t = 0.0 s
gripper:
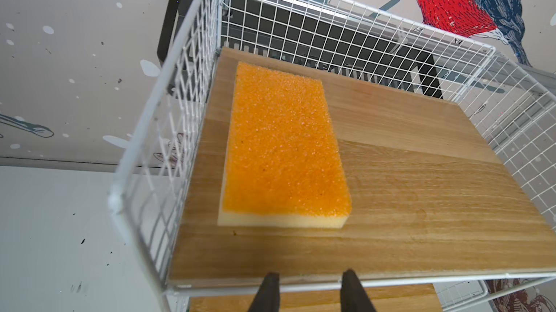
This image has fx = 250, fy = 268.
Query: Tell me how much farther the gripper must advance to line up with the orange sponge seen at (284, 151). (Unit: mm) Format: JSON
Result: {"result_mm": 67}
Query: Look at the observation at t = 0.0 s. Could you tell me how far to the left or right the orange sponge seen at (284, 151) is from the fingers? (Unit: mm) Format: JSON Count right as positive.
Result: {"right_mm": -13}
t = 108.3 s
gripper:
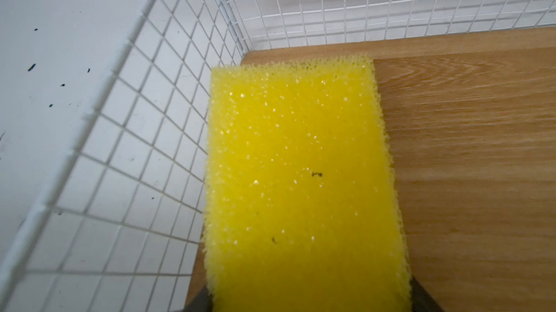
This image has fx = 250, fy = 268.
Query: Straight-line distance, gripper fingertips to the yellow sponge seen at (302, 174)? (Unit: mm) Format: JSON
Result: {"result_mm": 41}
